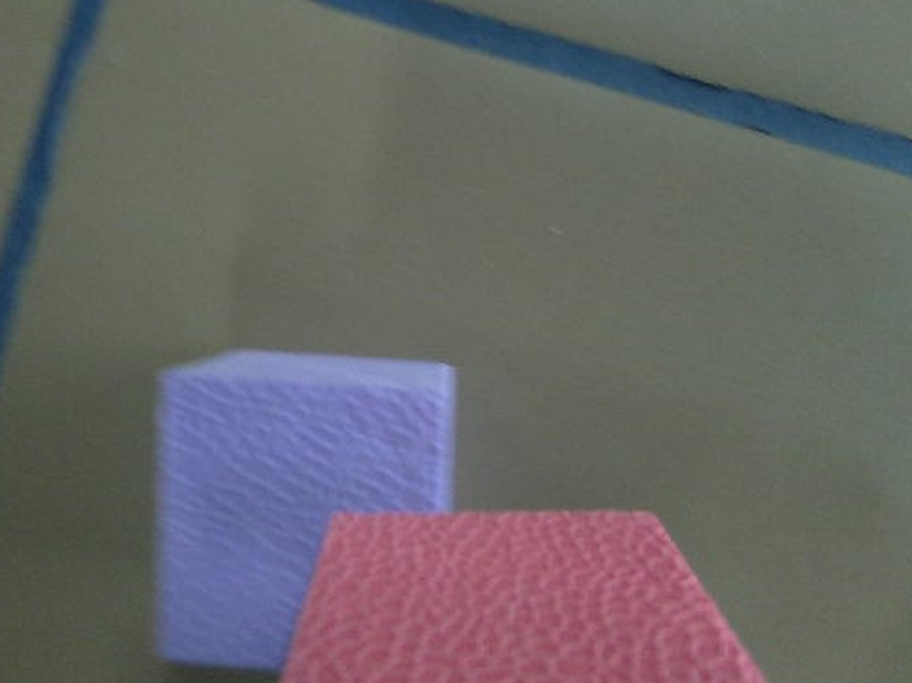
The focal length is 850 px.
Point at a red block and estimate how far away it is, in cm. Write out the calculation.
Pixel: (467, 606)
Opposite edges: (306, 605), (713, 605)
Size in the image = 713 - 306 = 407 px
Real size ≈ 4.8 cm
Distance from the camera = focal length · real size / size in the image = 850 · 4.8 / 407 = 10.0 cm
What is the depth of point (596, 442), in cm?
23.5
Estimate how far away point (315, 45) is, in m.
0.24
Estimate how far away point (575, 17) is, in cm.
23.7
